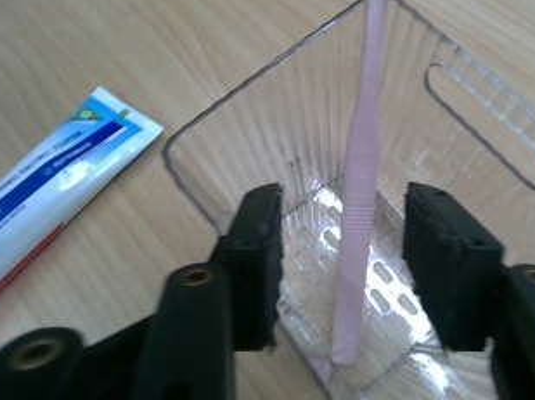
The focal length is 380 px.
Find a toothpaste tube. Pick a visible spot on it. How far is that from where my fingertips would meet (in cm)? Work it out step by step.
Where the fingertips would meet: at (340, 220), depth ≈ 11.2 cm
Toothpaste tube: at (12, 222), depth ≈ 19.1 cm
Forward = object depth - fingertip depth = 19.1 - 11.2 = 7.9 cm
Right of the fingertips ≈ -16.1 cm
Down from the fingertips ≈ 0.7 cm
Total distance = √(forward² + right² + down²) = √(7.9² + (-16.1)² + 0.7²) = 17.9 cm
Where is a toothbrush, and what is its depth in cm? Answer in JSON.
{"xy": [359, 158], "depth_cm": 13.6}
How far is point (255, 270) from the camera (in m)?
0.076
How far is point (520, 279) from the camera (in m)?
0.069
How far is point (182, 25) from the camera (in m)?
0.274
